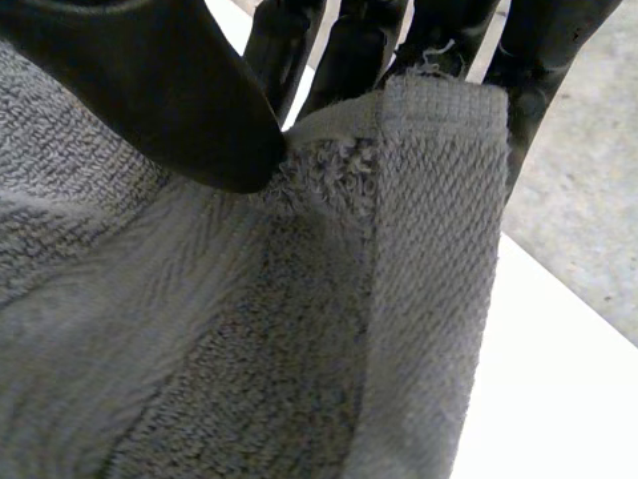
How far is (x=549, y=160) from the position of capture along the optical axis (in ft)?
1.724

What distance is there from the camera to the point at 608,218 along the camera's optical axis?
1.667 feet

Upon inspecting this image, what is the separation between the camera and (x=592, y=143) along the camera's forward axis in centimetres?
50.5

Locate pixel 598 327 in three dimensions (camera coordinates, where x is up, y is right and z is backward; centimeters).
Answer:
(-8.4, 26.5, -50.1)

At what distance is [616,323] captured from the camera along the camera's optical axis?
0.518m

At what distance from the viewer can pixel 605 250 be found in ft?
1.683

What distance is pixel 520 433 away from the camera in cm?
35.9

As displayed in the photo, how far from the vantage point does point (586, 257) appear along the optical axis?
52.2 cm

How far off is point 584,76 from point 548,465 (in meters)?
0.354

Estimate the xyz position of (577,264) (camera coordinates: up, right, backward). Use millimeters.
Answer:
(-24, 258, -527)

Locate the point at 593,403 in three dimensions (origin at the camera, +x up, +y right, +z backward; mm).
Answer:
(-127, 212, -409)

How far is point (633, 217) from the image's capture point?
19.61 inches

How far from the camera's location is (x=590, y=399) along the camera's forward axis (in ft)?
1.351
